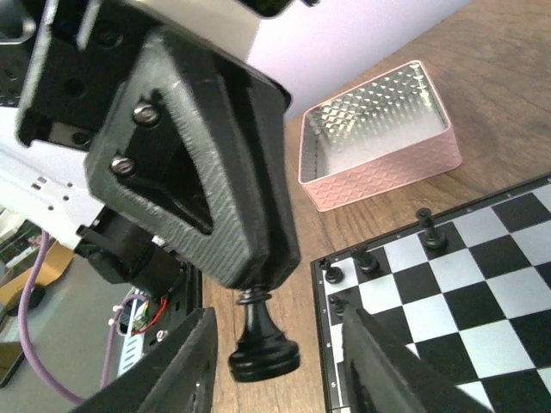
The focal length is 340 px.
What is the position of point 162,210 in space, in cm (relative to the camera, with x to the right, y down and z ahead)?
(-3.5, 0.1, 10.4)

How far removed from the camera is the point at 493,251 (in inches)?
10.12

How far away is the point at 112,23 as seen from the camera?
0.102m

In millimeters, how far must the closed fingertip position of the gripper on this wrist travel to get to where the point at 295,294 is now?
269

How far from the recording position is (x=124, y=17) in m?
0.101

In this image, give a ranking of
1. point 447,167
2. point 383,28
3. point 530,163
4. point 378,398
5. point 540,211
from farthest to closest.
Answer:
point 383,28 > point 447,167 > point 530,163 > point 540,211 > point 378,398

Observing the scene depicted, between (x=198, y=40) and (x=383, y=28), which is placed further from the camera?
(x=383, y=28)

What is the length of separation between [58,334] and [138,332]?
0.242m

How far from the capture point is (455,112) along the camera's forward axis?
1.336 feet

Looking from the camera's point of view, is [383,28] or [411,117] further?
[383,28]

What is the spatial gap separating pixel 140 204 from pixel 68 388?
0.496 meters

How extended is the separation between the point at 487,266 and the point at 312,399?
17.5cm

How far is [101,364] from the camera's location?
0.458 meters

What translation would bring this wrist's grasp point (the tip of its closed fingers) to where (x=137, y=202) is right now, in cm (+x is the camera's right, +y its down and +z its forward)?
(-4.7, -3.6, 1.6)

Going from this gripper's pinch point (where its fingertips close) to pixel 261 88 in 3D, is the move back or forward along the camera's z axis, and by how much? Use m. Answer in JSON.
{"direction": "forward", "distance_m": 0.030}

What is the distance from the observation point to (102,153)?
0.119 m

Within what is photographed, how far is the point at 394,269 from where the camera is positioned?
0.963ft

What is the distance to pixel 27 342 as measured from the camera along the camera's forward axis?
0.993 ft

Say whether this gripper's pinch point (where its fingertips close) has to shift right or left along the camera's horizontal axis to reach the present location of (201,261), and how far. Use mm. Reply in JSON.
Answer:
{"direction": "left", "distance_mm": 22}

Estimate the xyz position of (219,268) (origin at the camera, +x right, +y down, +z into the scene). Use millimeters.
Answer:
(-15, 17, 90)

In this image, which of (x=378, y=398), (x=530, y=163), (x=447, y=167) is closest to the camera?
(x=378, y=398)

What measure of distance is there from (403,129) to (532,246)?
9.16 inches

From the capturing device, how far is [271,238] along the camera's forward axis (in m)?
0.098

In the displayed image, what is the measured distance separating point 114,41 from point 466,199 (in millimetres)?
322

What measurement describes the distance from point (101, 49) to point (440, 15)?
0.718 meters

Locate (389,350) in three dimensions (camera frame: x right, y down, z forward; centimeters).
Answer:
(2.3, 2.9, 6.6)
